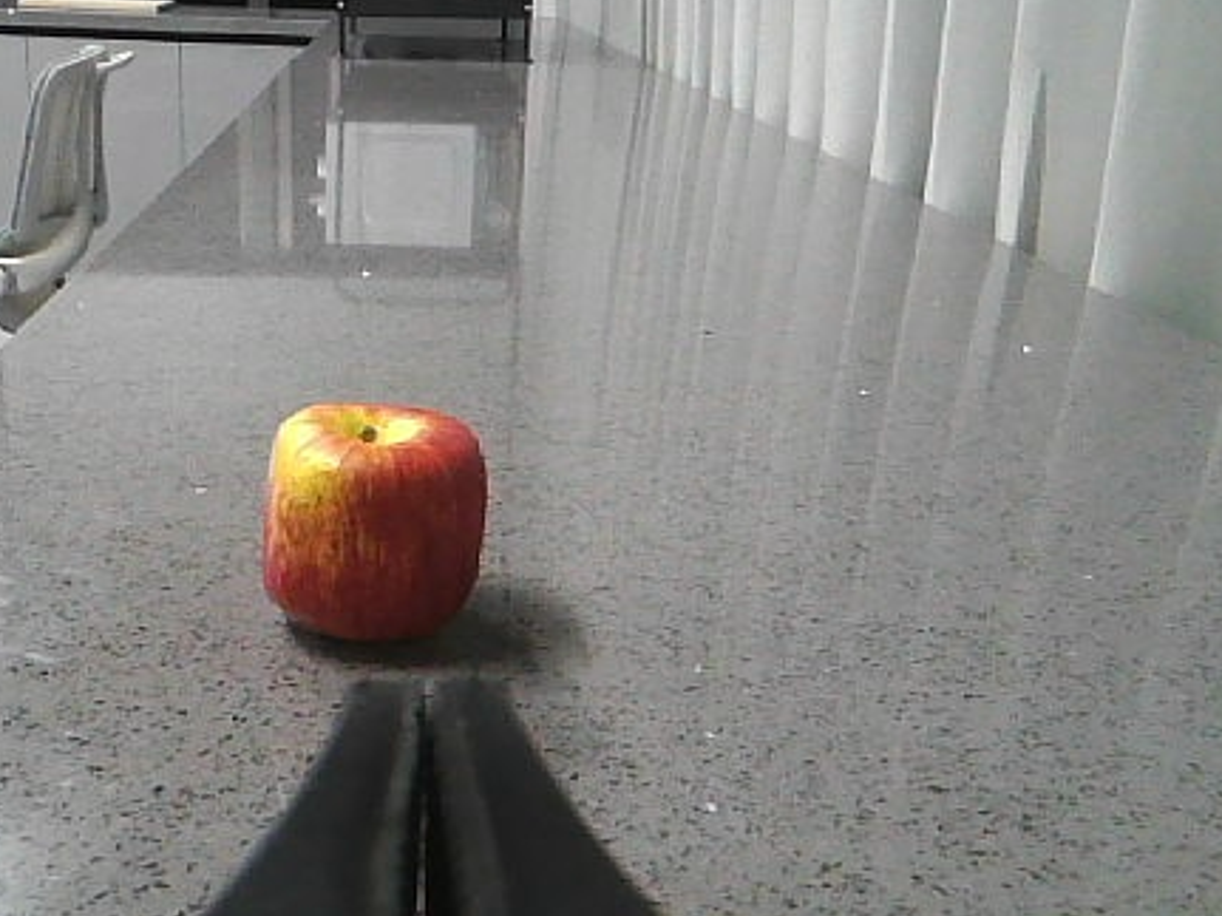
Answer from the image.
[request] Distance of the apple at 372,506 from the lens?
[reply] 39.6 cm
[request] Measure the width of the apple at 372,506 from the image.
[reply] 6.4 cm
